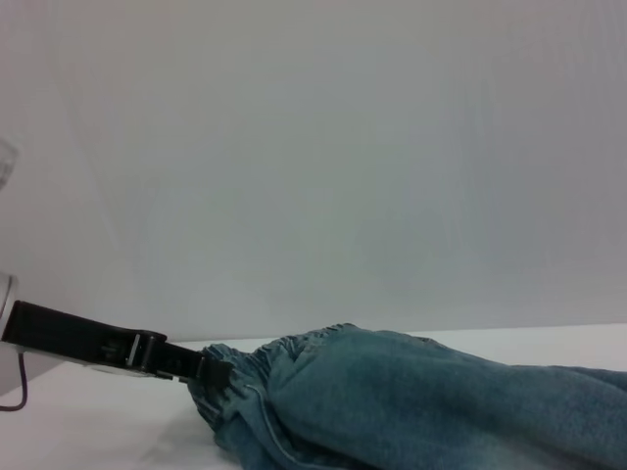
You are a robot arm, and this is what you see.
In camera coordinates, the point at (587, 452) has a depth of 30.4 centimeters.
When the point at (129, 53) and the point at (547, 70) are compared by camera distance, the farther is the point at (129, 53).
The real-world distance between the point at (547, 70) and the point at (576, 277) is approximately 15.4 centimeters.
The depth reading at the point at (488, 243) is 46.8 centimeters.
